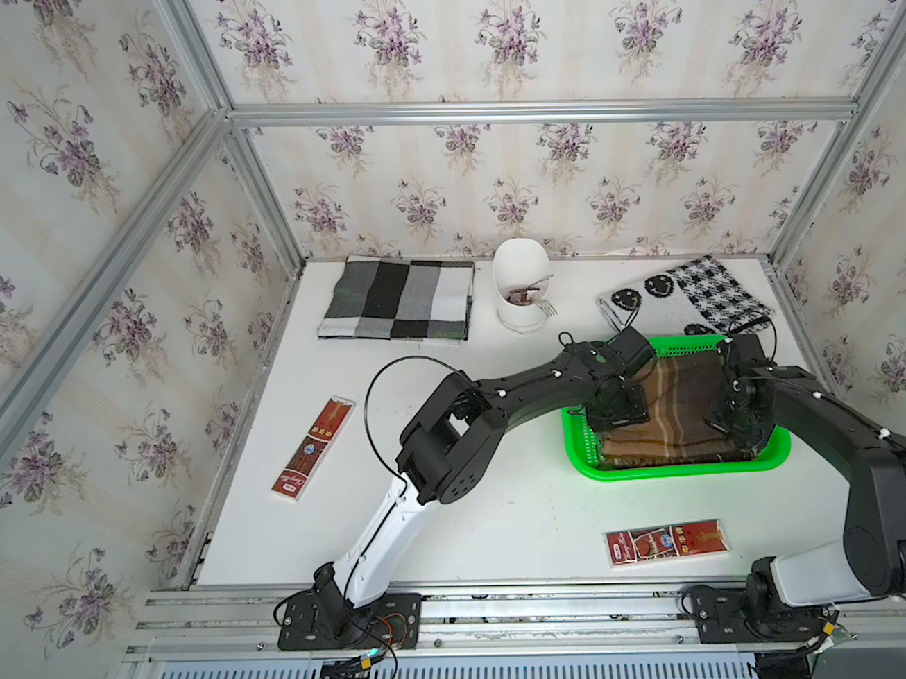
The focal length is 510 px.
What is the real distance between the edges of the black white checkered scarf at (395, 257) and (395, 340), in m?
0.231
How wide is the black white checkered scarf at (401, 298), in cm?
30.7
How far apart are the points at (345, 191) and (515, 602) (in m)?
0.873
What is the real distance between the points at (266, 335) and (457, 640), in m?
0.755
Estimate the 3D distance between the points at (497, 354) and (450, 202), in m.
0.363
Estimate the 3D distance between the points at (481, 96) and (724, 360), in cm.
65.0
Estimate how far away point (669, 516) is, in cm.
84.6
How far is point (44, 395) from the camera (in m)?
0.570
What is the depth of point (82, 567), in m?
0.662
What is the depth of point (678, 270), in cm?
113.7
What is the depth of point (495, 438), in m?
0.539
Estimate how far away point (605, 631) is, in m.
0.741
